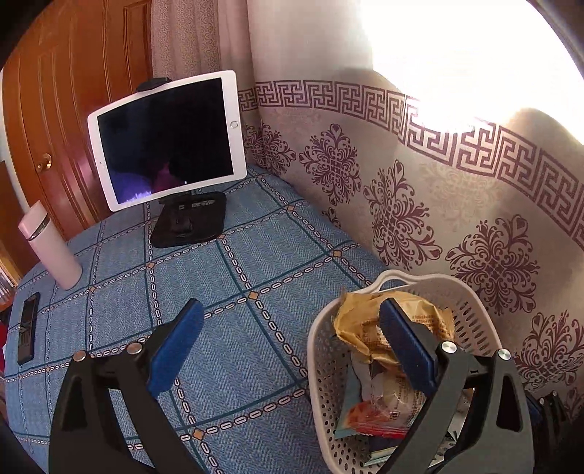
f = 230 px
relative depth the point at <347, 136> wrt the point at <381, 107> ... 8.8 cm.
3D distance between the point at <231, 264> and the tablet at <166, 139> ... 20.1 cm.
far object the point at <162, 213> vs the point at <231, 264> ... The point at <162, 213>.
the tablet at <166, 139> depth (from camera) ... 25.6 cm.
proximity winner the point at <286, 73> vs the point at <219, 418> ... The point at <219, 418>.
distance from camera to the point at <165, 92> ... 22.0 cm.
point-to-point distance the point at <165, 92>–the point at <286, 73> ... 18.6 cm.
